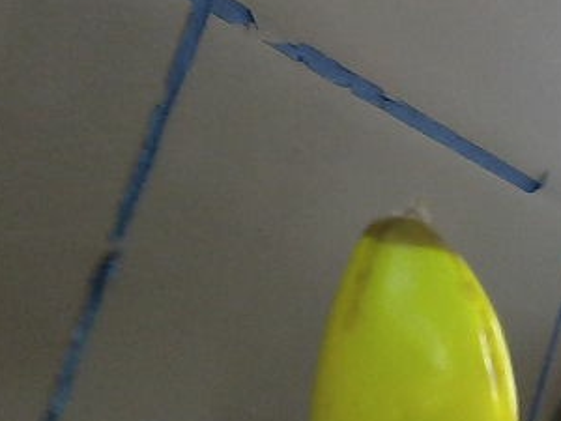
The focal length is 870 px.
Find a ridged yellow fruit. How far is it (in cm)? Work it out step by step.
Position in the image: (416, 408)
Endpoints: (316, 385), (513, 385)
Span in pixels = 513 - 316 = 197 px
Physical span ~ 4.9 cm
Depth = focal length * physical span / span in pixels = 870 * 4.9 / 197 = 21.6 cm
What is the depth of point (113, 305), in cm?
34.7
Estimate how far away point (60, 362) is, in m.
0.33
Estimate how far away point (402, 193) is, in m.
0.48
